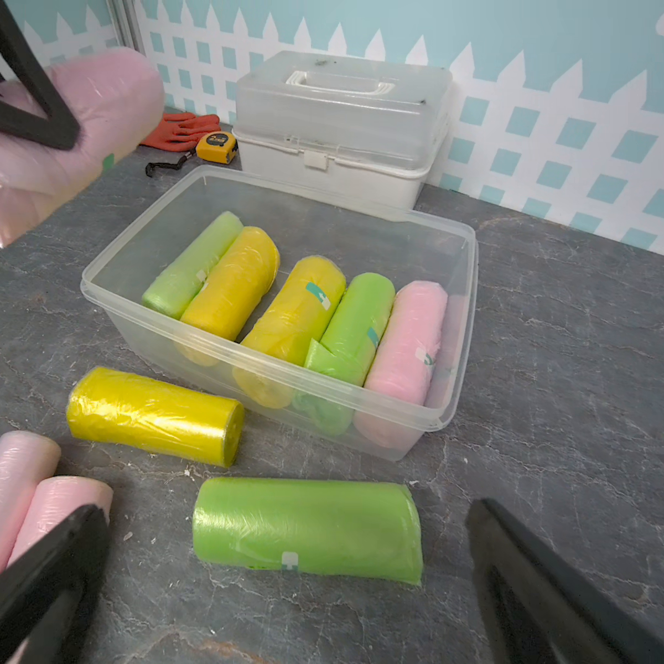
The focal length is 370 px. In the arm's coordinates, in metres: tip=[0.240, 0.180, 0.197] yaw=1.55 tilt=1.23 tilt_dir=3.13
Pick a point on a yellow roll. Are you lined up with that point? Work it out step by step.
Yellow roll: pixel (157, 417)
Spot straight below the gripper: (290, 635)
Gap right in the image ≈ -0.097 m
Gap up in the image ≈ 0.112 m
Image right, in the arm's axes = (cos(yaw), sin(yaw)) = (cos(1.55), sin(1.55)) = (0.021, 1.000)
Image up, in the arm's axes = (-sin(yaw), cos(yaw)) = (-1.000, 0.021)
Move = gap right * image right + gap up * image up = -0.097 * (0.021, 1.000) + 0.112 * (-1.000, 0.021) = (-0.114, -0.095) m
Target = tip + move = (0.240, 0.180) + (-0.114, -0.095) = (0.126, 0.085) m
Length of the move = sqrt((-0.114)^2 + (-0.095)^2) = 0.148 m
Lined up (within 0.02 m)? 0.148 >= 0.02, so no
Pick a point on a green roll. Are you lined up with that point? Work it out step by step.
Green roll: pixel (306, 528)
Spot straight below the gripper: (290, 635)
Gap right in the image ≈ 0.010 m
Gap up in the image ≈ 0.044 m
Image right, in the arm's axes = (cos(yaw), sin(yaw)) = (cos(1.55), sin(1.55)) = (0.021, 1.000)
Image up, in the arm's axes = (-sin(yaw), cos(yaw)) = (-1.000, 0.021)
Move = gap right * image right + gap up * image up = 0.010 * (0.021, 1.000) + 0.044 * (-1.000, 0.021) = (-0.044, 0.011) m
Target = tip + move = (0.240, 0.180) + (-0.044, 0.011) = (0.196, 0.191) m
Length of the move = sqrt((-0.044)^2 + 0.011^2) = 0.045 m
Lined up (within 0.02 m)? 0.045 >= 0.02, so no
